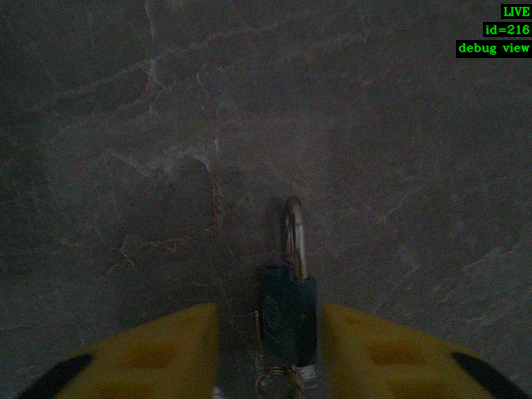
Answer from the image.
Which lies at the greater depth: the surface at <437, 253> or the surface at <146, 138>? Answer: the surface at <437, 253>
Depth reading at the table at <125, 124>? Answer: around 10.4 cm
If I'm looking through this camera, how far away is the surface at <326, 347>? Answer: around 8.7 cm
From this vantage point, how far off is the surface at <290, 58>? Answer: around 11.6 cm
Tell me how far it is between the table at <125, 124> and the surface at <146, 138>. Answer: around 0.8 cm
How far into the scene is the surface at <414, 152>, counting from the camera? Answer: around 12.6 cm
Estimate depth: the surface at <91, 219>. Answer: around 10.2 cm
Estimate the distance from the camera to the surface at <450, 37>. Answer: around 13.0 cm
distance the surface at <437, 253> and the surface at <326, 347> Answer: around 6.9 cm
